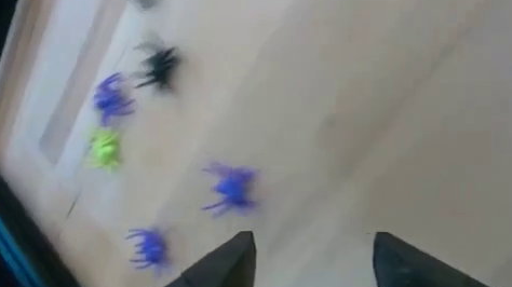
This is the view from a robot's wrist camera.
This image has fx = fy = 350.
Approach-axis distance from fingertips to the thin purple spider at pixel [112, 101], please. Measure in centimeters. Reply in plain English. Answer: Moving straight along its axis, the tool tip reaches the level of the thin purple spider at pixel [112, 101] after 11.5 centimeters.
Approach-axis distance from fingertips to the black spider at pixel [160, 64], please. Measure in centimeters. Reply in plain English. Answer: Moving straight along its axis, the tool tip reaches the level of the black spider at pixel [160, 64] after 10.1 centimeters.
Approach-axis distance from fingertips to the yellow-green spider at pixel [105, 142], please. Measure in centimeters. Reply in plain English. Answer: Moving straight along its axis, the tool tip reaches the level of the yellow-green spider at pixel [105, 142] after 11.4 centimeters.
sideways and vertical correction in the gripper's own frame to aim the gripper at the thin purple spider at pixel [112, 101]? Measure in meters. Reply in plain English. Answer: The sideways and vertical offset from the gripper's axis to the thin purple spider at pixel [112, 101] is 0.114 meters to the left and 0.034 meters up.
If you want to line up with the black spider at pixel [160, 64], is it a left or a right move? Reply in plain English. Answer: To bring the tool in line with the black spider at pixel [160, 64], nudge it left.
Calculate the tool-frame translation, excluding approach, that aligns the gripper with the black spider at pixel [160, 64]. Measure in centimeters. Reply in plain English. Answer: Aligning the claw with the black spider at pixel [160, 64] in the gripper's own frame takes 7.8 centimeters to the left and 5.5 centimeters up.
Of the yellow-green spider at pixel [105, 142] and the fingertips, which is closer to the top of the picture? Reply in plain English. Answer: The yellow-green spider at pixel [105, 142] is closer to the top edge than the fingertips.
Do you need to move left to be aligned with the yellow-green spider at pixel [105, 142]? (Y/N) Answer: Y
